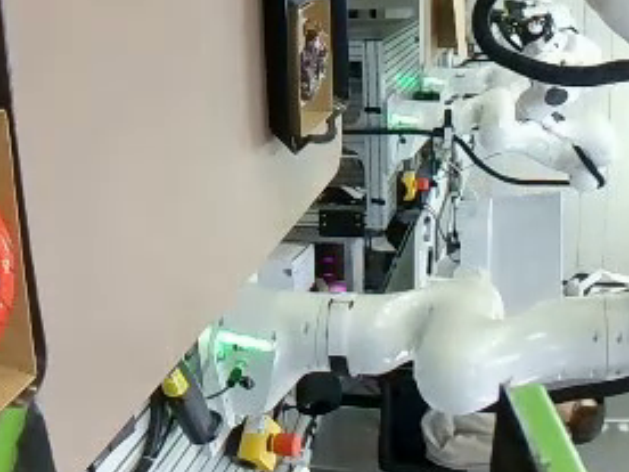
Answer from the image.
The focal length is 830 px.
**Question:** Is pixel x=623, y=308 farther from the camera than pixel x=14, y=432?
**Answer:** Yes.

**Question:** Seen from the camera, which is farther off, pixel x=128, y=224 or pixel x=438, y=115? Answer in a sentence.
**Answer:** Pixel x=438, y=115 is the farther one.

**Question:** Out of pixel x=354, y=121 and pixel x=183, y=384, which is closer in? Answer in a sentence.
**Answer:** The nearer one is pixel x=183, y=384.

